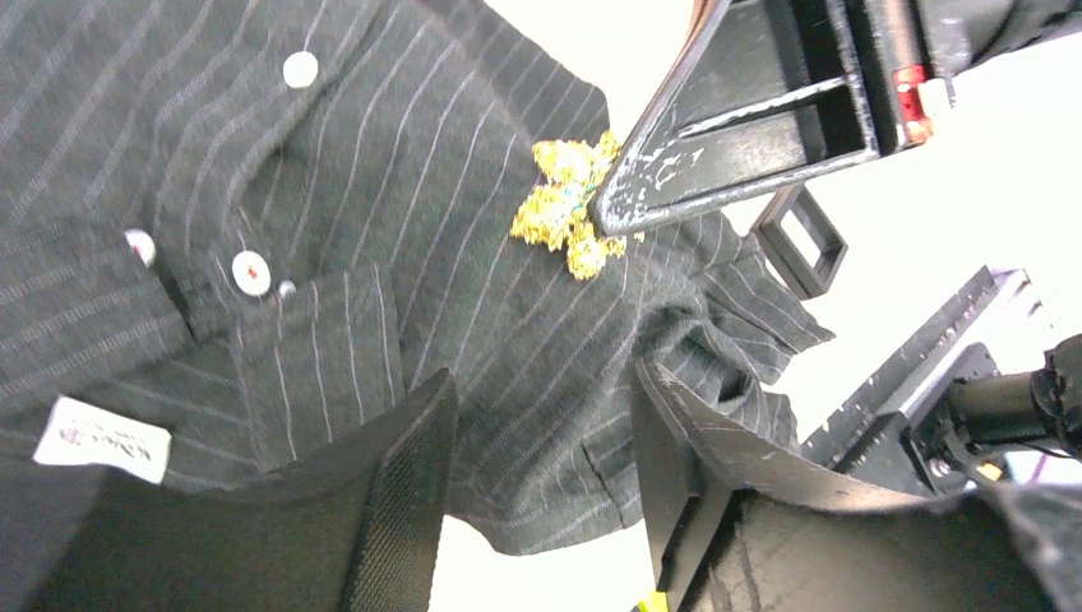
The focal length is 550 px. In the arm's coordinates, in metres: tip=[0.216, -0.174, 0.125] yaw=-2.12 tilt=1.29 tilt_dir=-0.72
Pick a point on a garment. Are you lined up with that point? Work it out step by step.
Garment: pixel (359, 175)
Where the gripper would land, going straight down: (480, 406)
Gap right in the image ≈ -0.051 m
Gap up in the image ≈ 0.072 m
Image right, in the arm's axes = (cos(yaw), sin(yaw)) = (cos(-2.12), sin(-2.12)) = (-0.522, -0.853)
Image up, in the arm's axes = (-sin(yaw), cos(yaw)) = (0.853, -0.522)
Move = gap right × image right + gap up × image up = -0.051 × (-0.522, -0.853) + 0.072 × (0.853, -0.522) = (0.088, 0.006) m
Target = tip + move = (0.216, -0.174) + (0.088, 0.006) = (0.304, -0.168) m
Distance to move = √(0.088² + 0.006²) = 0.088 m
Lined up (within 0.02 m)? 0.088 ≥ 0.02, so no
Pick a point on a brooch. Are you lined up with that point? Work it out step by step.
Brooch: pixel (554, 223)
Where the gripper would land, going straight down: (480, 406)
Gap right in the image ≈ 0.002 m
Gap up in the image ≈ 0.050 m
Image right, in the arm's axes = (cos(yaw), sin(yaw)) = (cos(-2.12), sin(-2.12)) = (-0.522, -0.853)
Image up, in the arm's axes = (-sin(yaw), cos(yaw)) = (0.853, -0.522)
Move = gap right × image right + gap up × image up = 0.002 × (-0.522, -0.853) + 0.050 × (0.853, -0.522) = (0.042, -0.028) m
Target = tip + move = (0.216, -0.174) + (0.042, -0.028) = (0.258, -0.202) m
Distance to move = √(0.042² + (-0.028)²) = 0.050 m
Lined up (within 0.02 m)? 0.050 ≥ 0.02, so no
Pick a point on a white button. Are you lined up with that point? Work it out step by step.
White button: pixel (303, 64)
Where the gripper would land, going straight down: (480, 406)
Gap right in the image ≈ -0.074 m
Gap up in the image ≈ 0.104 m
Image right, in the arm's axes = (cos(yaw), sin(yaw)) = (cos(-2.12), sin(-2.12)) = (-0.522, -0.853)
Image up, in the arm's axes = (-sin(yaw), cos(yaw)) = (0.853, -0.522)
Move = gap right × image right + gap up × image up = -0.074 × (-0.522, -0.853) + 0.104 × (0.853, -0.522) = (0.127, 0.009) m
Target = tip + move = (0.216, -0.174) + (0.127, 0.009) = (0.343, -0.165) m
Distance to move = √(0.127² + 0.009²) = 0.127 m
Lined up (within 0.02 m)? 0.127 ≥ 0.02, so no
